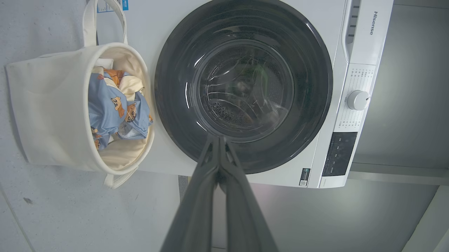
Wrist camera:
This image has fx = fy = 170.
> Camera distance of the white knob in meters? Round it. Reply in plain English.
Measured from the camera, the white knob is 0.45 m away.
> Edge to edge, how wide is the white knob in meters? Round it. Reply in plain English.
The width of the white knob is 0.05 m.
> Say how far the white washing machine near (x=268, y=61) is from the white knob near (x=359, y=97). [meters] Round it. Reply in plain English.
distance from the white washing machine near (x=268, y=61) to the white knob near (x=359, y=97) is roughly 0.26 m
